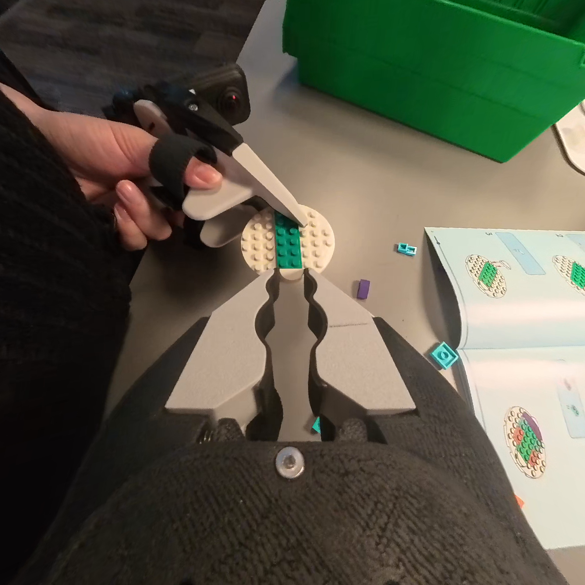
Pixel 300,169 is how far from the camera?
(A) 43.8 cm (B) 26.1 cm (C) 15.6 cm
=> B
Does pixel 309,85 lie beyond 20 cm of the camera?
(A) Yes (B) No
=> A
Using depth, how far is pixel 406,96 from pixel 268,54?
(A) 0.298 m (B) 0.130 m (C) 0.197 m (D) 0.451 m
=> C
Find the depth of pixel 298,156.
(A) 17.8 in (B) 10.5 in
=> B
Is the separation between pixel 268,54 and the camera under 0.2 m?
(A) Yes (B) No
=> B
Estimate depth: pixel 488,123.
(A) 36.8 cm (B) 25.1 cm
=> B
